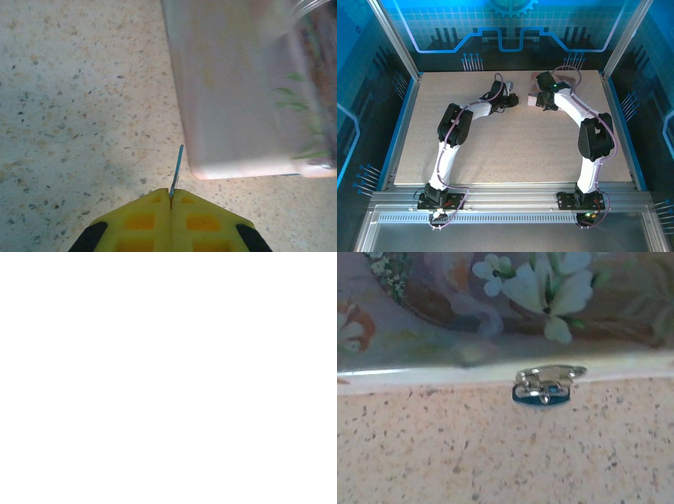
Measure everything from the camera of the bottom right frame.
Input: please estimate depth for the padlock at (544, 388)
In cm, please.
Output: 14.0 cm
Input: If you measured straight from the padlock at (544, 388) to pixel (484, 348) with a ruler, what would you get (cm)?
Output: 3.3 cm
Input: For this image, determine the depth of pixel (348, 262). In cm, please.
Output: 11.9 cm
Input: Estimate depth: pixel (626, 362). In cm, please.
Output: 12.1 cm
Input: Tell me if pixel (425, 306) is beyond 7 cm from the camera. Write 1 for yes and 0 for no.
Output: 1
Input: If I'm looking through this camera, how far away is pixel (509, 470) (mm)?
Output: 196 mm
